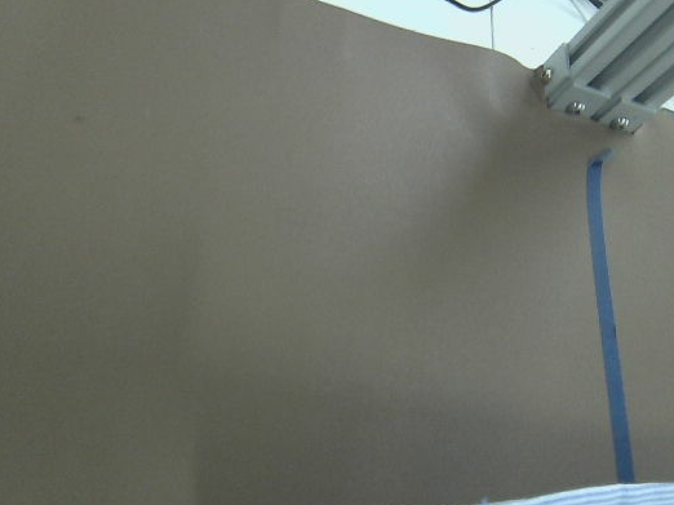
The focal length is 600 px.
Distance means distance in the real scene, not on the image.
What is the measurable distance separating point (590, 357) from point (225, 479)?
19.0cm

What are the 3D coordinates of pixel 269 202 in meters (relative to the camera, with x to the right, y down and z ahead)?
(-0.032, -0.024, 0.283)

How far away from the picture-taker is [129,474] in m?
0.22

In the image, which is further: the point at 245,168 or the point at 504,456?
the point at 245,168

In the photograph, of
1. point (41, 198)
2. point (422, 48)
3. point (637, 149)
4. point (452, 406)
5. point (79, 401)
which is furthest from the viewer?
point (637, 149)

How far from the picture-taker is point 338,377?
25.6 cm

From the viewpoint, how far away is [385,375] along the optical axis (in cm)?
26.4

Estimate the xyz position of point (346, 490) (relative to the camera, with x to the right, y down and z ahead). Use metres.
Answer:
(0.004, 0.094, 0.237)

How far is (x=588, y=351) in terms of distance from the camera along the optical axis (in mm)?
305

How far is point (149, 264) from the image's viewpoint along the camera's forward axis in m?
0.25

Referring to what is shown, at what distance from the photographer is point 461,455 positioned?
259mm

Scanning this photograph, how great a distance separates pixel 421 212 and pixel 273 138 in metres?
0.08

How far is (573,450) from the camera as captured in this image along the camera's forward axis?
279mm

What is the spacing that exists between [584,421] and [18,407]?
24.5 centimetres

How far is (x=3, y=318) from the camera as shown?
0.735ft

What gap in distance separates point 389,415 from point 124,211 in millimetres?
143

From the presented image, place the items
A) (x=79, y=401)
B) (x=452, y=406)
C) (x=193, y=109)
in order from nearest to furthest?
(x=79, y=401) → (x=452, y=406) → (x=193, y=109)

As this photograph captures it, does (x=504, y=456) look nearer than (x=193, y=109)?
Yes

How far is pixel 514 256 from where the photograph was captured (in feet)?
1.04

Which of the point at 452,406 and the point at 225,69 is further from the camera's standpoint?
the point at 225,69

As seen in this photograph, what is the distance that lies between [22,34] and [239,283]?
155 mm

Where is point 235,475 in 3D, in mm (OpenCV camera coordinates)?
(-39, 85, 227)

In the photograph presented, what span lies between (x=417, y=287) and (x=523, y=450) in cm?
8.7
